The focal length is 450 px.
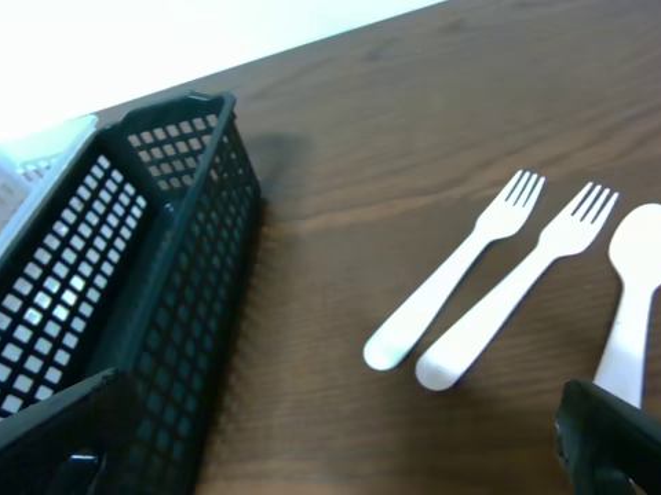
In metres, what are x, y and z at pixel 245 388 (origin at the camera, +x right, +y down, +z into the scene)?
(-0.048, 0.081, 0.258)

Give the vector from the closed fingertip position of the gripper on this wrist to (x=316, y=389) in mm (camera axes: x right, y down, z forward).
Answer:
(-11, 43, 149)

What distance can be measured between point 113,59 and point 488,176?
524mm

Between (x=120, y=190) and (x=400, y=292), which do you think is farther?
(x=120, y=190)

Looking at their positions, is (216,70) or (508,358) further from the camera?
(216,70)

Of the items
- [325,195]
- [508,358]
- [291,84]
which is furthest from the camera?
[291,84]

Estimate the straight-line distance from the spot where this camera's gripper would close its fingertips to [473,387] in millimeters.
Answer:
145

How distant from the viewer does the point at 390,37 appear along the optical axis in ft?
1.64

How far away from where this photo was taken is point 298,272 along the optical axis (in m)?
0.30

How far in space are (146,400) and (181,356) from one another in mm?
31

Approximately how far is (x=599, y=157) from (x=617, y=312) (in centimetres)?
12.2

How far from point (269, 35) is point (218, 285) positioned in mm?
419

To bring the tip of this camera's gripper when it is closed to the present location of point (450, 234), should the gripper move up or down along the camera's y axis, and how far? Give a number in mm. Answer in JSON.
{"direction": "up", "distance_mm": 43}

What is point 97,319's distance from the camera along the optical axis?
314mm

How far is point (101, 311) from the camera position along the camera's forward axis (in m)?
0.32

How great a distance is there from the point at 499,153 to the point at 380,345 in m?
0.17

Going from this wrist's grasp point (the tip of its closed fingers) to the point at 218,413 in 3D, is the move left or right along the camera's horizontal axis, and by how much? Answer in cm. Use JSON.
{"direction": "left", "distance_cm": 6.6}

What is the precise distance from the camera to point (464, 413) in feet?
0.69

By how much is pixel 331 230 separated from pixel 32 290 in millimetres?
193

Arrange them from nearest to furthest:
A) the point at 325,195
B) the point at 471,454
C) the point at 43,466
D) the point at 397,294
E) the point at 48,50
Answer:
the point at 43,466 < the point at 471,454 < the point at 397,294 < the point at 325,195 < the point at 48,50

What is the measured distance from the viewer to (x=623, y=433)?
2.87 inches

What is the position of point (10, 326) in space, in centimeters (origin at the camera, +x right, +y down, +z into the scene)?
(-18.5, 4.6, 26.2)

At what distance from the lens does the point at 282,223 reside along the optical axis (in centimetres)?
34.4

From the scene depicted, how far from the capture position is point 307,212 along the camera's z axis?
343 mm

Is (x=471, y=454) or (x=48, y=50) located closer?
(x=471, y=454)

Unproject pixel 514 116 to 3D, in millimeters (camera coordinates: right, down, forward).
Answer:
(145, -103, 345)

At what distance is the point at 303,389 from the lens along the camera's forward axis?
24.6 cm
